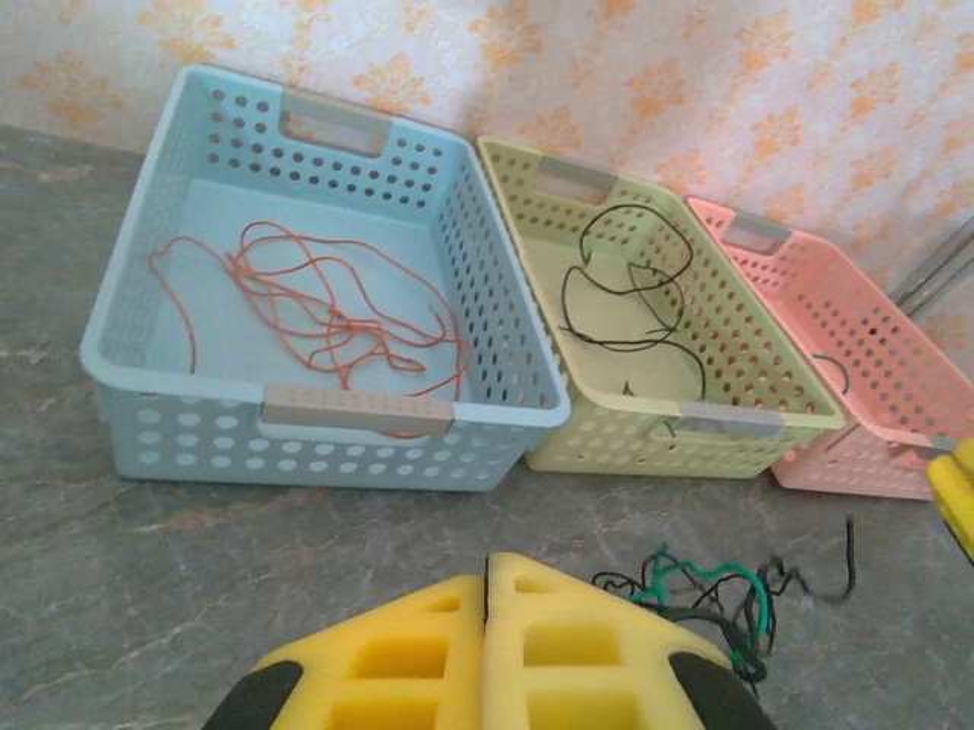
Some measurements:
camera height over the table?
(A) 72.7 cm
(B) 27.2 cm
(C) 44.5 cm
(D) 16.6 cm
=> B
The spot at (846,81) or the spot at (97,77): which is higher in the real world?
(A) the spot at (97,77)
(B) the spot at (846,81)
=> B
